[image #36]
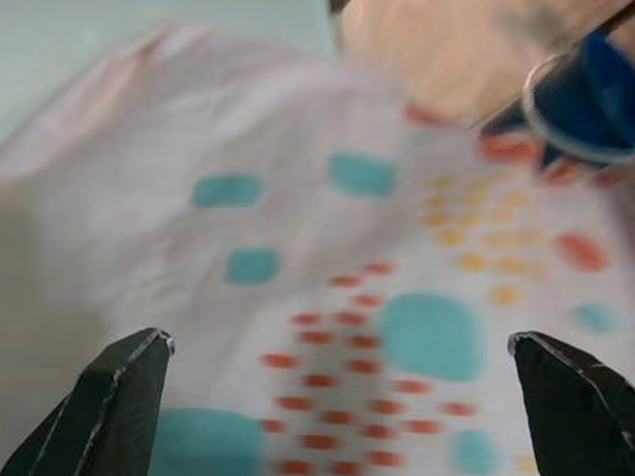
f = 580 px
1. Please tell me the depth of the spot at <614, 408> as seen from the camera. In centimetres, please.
approximately 8.4 centimeters
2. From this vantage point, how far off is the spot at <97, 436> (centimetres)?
approximately 7.6 centimeters
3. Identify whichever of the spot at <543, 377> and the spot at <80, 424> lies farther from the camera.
the spot at <543, 377>
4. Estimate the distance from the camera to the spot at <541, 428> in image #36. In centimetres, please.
approximately 10.2 centimeters
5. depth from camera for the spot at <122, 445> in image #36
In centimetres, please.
approximately 8.4 centimeters
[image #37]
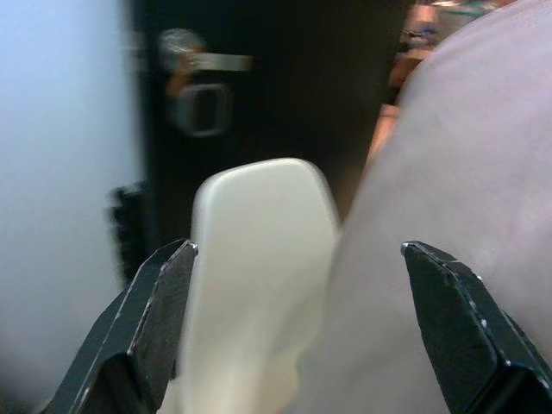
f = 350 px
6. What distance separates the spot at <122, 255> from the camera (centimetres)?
approximately 75.7 centimeters
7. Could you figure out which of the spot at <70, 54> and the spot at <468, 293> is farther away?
the spot at <70, 54>
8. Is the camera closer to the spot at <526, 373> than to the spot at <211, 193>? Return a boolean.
true
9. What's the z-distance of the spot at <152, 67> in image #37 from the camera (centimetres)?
approximately 49.6 centimeters
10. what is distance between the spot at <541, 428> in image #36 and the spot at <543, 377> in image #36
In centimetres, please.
approximately 0.9 centimeters
